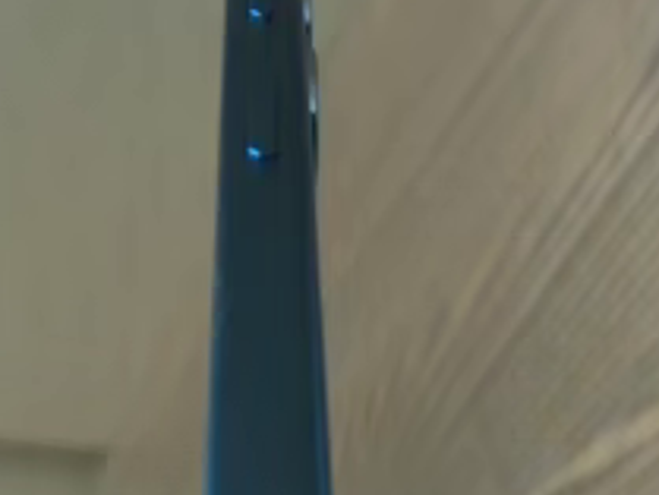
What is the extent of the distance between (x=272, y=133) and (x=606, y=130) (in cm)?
38.4

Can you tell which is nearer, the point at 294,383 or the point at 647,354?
the point at 294,383

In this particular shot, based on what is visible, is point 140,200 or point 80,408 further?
point 80,408

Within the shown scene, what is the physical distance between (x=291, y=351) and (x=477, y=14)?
0.509m

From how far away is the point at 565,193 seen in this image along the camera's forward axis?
0.464m

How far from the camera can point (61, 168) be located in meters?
0.771

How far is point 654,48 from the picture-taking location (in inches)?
16.83

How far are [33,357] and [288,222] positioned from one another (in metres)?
0.916

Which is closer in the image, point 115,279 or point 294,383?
point 294,383

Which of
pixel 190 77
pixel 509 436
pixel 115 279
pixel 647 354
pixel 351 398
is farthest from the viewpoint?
pixel 115 279

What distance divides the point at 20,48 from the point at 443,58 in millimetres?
290

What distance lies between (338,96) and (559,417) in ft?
1.048

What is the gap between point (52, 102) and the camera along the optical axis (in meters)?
0.723

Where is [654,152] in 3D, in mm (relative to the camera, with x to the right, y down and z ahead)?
(131, -38, 418)

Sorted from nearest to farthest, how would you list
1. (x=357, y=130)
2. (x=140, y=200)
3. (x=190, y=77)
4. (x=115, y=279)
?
(x=357, y=130) < (x=190, y=77) < (x=140, y=200) < (x=115, y=279)

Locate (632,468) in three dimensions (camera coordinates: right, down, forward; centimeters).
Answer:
(11.9, 8.7, 40.2)

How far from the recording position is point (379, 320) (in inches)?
23.64

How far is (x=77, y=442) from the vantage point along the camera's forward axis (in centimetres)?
107.0

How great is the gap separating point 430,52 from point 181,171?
0.270 m

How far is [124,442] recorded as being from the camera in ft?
3.396

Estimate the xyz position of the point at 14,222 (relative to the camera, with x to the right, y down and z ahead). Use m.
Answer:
(-0.249, -0.020, 0.803)

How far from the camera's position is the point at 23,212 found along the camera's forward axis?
79.9cm

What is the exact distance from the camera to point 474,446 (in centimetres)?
49.7
